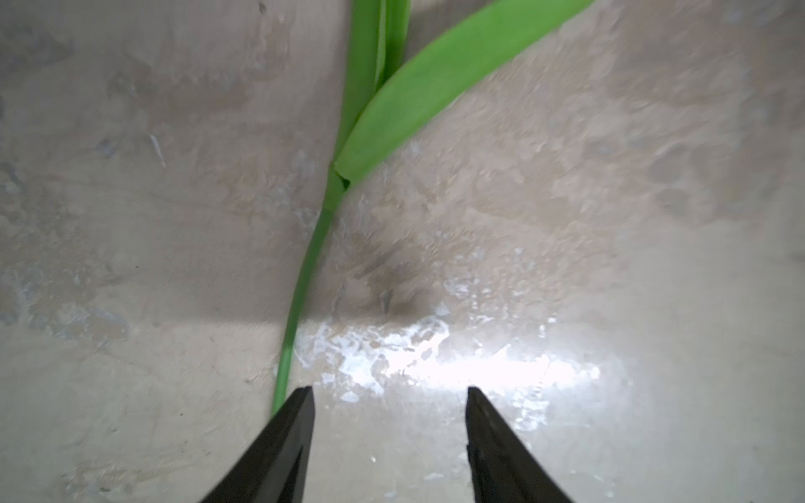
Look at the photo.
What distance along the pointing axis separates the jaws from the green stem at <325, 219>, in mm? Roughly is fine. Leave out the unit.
42

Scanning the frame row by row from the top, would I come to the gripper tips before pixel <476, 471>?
yes

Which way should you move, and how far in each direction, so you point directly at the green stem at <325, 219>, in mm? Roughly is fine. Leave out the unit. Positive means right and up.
(-23, +46)

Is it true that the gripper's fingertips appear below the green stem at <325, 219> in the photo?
yes

